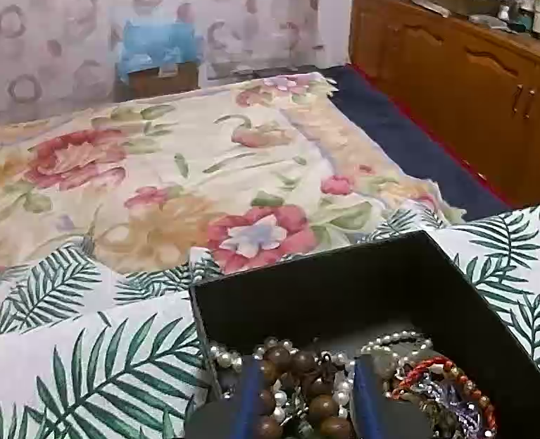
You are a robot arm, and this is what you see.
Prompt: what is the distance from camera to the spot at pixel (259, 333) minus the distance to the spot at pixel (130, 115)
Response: -92.9 cm.

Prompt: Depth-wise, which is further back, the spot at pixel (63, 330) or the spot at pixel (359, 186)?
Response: The spot at pixel (359, 186).

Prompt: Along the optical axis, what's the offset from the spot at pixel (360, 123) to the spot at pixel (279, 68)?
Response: 92.1 cm.

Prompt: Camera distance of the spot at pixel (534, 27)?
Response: 137.2 cm.

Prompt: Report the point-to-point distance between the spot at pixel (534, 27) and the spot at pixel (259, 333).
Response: 176.9 cm.

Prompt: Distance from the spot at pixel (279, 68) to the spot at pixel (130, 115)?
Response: 109.6 cm.

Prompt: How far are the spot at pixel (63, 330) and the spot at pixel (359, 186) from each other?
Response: 71.6 cm.

